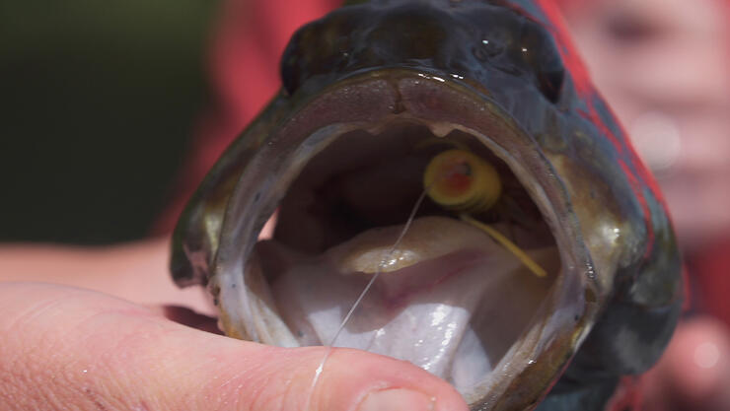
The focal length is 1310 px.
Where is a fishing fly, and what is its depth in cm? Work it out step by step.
Pixel: (471, 194)
Edge pixels: (437, 155), (542, 276)
Apparent span = sqrt((542 - 437)^2 + (276 - 155)^2) = 160 px
Actual span ≈ 3.7 cm
Depth = focal length * actual span / apparent span = 1310 * 3.7 / 160 = 30.3 cm
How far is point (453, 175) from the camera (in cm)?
30.2
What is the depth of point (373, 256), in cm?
29.1
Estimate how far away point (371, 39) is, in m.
0.278
